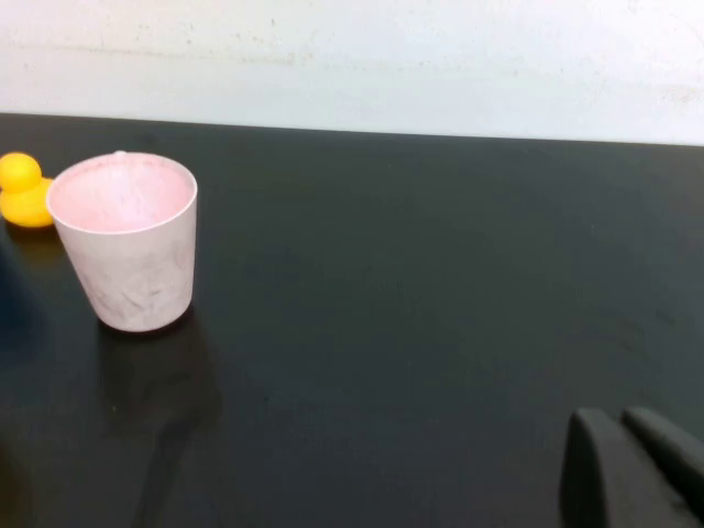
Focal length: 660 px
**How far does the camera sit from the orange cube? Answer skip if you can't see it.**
skip

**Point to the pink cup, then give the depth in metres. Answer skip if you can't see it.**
<130, 242>, 0.370m

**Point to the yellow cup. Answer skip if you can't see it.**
skip

